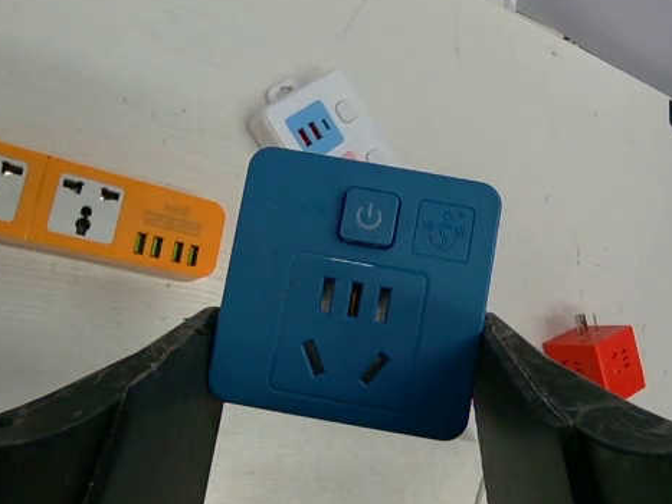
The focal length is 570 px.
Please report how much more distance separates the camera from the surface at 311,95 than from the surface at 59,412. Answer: approximately 32.5 cm
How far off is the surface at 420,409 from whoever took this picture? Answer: approximately 12.4 cm
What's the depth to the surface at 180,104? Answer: approximately 38.7 cm
